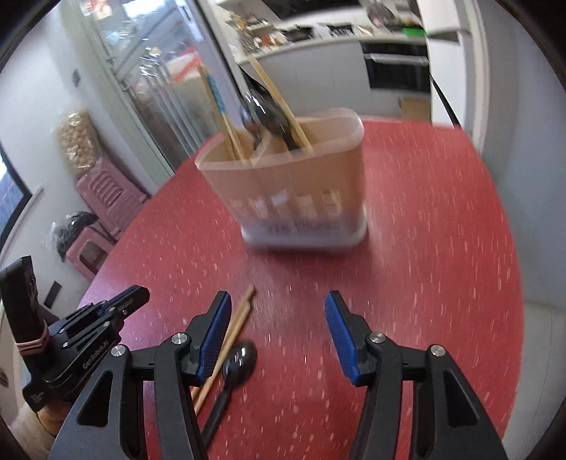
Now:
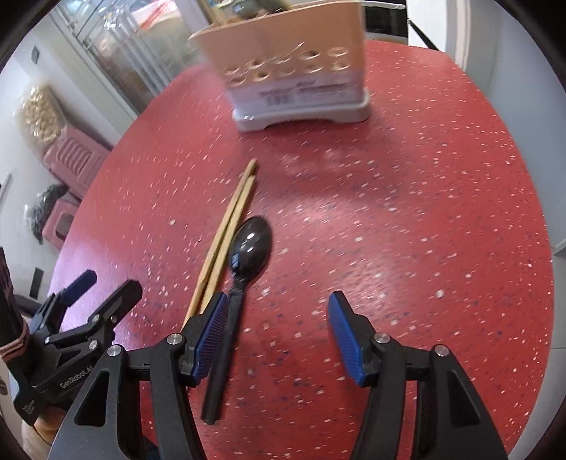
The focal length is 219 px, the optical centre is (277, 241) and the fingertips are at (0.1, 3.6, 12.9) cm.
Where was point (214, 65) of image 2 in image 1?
[222, 195]
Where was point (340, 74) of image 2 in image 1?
[333, 217]
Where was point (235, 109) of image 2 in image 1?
[242, 229]
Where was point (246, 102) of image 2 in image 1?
[250, 227]
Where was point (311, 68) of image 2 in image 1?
[307, 211]
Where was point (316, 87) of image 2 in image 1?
[311, 226]
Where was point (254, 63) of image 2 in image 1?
[256, 200]
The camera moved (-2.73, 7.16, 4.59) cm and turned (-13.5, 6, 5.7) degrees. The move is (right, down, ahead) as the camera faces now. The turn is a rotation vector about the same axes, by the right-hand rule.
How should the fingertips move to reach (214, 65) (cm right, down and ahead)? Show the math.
Match in image 1: (222, 195)
Lens distortion: too large to triangulate
Estimated depth ≈ 14.2 cm
Right of the camera ≈ -5.6 cm
Down from the camera ≈ -15.8 cm
From the fingertips = (right, down, depth) − fingertips = (-5.6, -15.8, 14.2) − (0.1, 3.6, 12.9) = (-5.7, -19.4, 1.3) cm
If I closed now, would that point be between the fingertips? no
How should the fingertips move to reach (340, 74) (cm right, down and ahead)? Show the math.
Match in image 1: (333, 217)
Lens distortion: too large to triangulate
Estimated depth ≈ 14.0 cm
Right of the camera ≈ 5.3 cm
Down from the camera ≈ -14.3 cm
From the fingertips = (right, down, depth) − fingertips = (5.3, -14.3, 14.0) − (0.1, 3.6, 12.9) = (5.2, -17.9, 1.1) cm
If I closed now, would that point be between the fingertips? no
